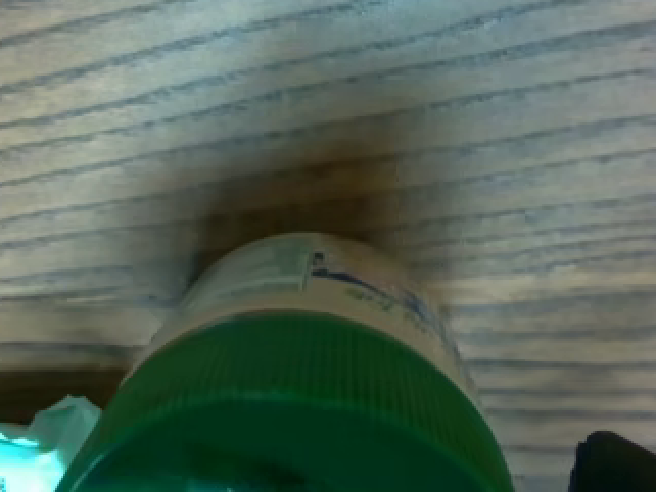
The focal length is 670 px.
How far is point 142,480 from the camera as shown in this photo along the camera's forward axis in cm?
8.2

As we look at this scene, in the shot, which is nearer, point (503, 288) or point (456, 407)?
point (456, 407)

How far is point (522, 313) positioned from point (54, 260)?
11.4 cm

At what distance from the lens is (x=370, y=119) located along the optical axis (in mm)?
151

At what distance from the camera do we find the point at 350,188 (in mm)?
155

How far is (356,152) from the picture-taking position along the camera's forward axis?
0.501 ft

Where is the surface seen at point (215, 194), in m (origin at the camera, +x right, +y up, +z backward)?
(-0.027, 0.012, -0.155)

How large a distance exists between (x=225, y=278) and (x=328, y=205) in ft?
0.124

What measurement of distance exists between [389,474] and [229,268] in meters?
0.064

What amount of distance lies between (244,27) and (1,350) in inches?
4.06

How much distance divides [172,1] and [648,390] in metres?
0.143

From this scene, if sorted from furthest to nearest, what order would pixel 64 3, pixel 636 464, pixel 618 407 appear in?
pixel 618 407 > pixel 64 3 > pixel 636 464

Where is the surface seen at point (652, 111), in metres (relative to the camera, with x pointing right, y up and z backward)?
(0.070, 0.029, -0.150)

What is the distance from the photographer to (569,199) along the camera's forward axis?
15.5 cm

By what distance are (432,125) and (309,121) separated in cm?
2.7

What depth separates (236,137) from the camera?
0.500ft

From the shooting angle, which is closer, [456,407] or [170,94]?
[456,407]

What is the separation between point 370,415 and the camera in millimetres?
80

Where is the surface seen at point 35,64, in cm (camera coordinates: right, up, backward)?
(-6.9, 4.3, -14.9)

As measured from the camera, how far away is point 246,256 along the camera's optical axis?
13.9cm

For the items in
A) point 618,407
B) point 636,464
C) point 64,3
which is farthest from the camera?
point 618,407

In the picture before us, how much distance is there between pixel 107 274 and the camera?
16.0 cm

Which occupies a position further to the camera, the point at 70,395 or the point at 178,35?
the point at 70,395
